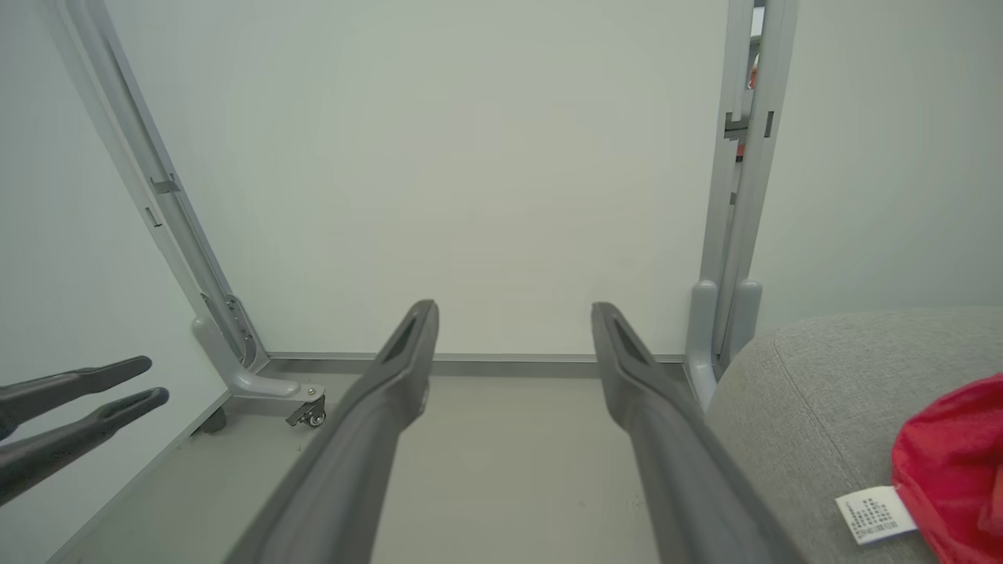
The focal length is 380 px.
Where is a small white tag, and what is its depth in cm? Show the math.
Pixel: (872, 507)
Opposite edges: (846, 521), (904, 505)
Apparent size = sqrt((904 - 846)^2 + (521 - 505)^2) = 60 px
Actual size: about 2.9 cm
Distance from the camera = focal length * actual size / apparent size = 380 * 2.9 / 60 = 18.4 cm
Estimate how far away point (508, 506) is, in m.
0.550
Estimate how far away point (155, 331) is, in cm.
61.6
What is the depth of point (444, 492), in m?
0.584
